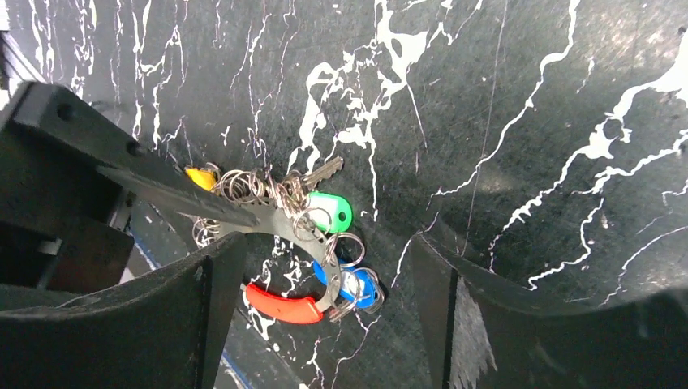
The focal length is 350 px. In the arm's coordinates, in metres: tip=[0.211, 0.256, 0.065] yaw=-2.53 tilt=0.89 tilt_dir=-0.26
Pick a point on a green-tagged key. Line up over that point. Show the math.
Green-tagged key: at (330, 207)
Where the gripper would land: (388, 213)
Offset right in the picture ≈ -0.036 m
Offset up in the picture ≈ -0.001 m
Picture right, in the arm's axes = (cos(yaw), sin(yaw)) = (cos(-2.53), sin(-2.53)) = (-0.819, -0.574)
Picture up, in the arm's axes = (-sin(yaw), cos(yaw)) = (0.574, -0.819)
Move = offset right · picture right + offset up · picture up = -0.036 · (-0.819, -0.574) + (-0.001) · (0.574, -0.819) = (0.029, 0.021) m
Goal = tip + move = (0.211, 0.256) + (0.029, 0.021) = (0.240, 0.277) m
Distance to move = √(0.029² + 0.021²) = 0.036 m
Already lined up (within 0.02 m)? 0.036 ≥ 0.02, so no
